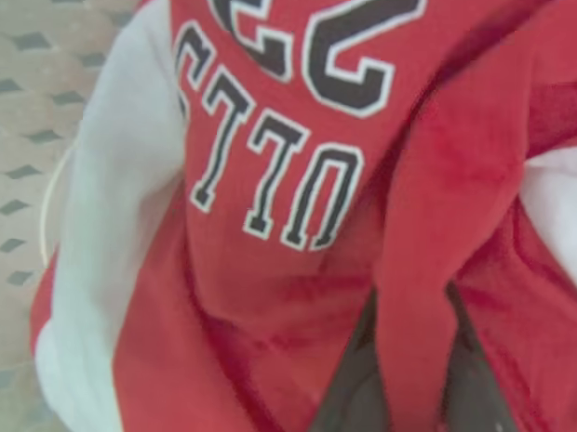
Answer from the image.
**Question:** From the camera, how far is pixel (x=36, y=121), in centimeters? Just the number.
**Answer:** 14.3

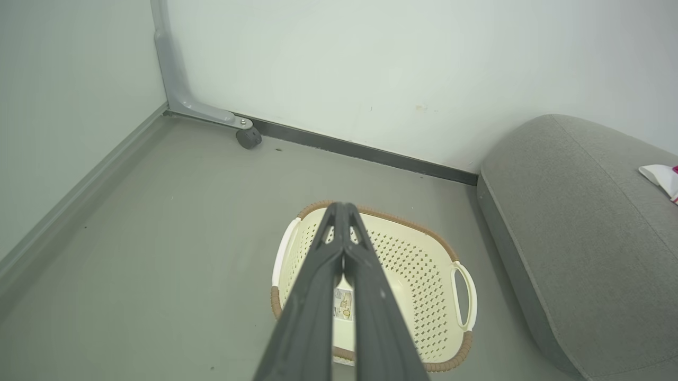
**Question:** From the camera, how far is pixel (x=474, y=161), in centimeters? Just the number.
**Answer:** 78.7

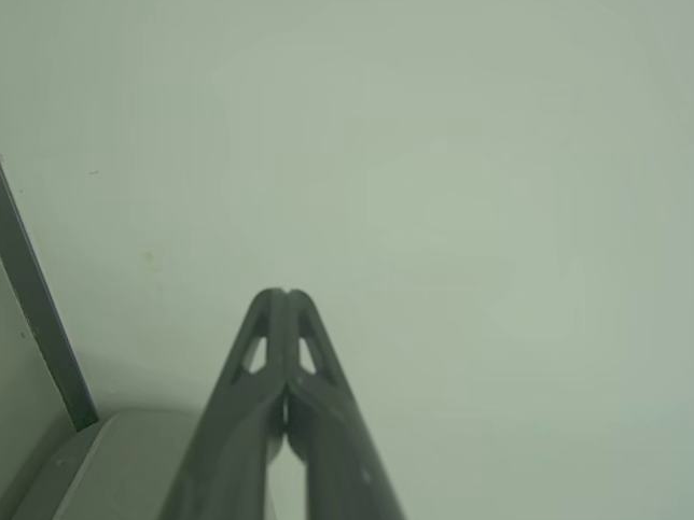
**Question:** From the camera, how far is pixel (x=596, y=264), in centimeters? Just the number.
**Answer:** 65.0

